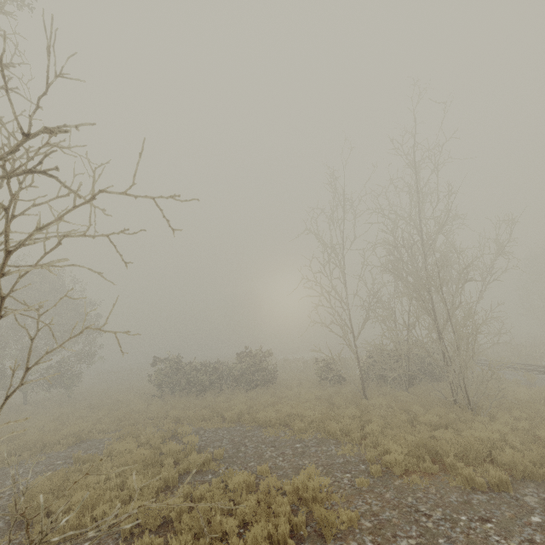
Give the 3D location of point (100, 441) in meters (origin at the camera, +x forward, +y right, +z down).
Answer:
(13.61, -8.57, 8.44)

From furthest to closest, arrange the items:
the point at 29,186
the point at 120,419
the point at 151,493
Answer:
the point at 120,419, the point at 151,493, the point at 29,186

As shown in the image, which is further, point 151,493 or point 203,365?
point 203,365

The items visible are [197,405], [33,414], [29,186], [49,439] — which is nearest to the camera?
[29,186]

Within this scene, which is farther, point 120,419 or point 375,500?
point 120,419

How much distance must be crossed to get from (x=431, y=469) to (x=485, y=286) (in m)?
12.5

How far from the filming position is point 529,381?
15.9 metres

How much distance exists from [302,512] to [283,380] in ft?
64.4

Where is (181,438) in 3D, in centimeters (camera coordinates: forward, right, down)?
(1294, -431, 790)

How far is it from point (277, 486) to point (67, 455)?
33.8 ft

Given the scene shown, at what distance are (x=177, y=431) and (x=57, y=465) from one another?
468 cm

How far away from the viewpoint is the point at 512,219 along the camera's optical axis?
15.8 meters

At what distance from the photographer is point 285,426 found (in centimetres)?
1346

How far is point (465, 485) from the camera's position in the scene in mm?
7172

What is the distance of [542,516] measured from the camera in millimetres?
5930

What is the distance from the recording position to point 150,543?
230 inches

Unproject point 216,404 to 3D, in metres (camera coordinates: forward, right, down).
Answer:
(16.50, -3.38, 7.97)

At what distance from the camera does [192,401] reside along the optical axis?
19.5 meters

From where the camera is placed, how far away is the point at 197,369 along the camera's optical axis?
23984mm

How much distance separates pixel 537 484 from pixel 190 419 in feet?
49.6

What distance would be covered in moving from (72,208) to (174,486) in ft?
31.6

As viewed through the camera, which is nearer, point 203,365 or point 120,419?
point 120,419

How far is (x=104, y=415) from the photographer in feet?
56.6
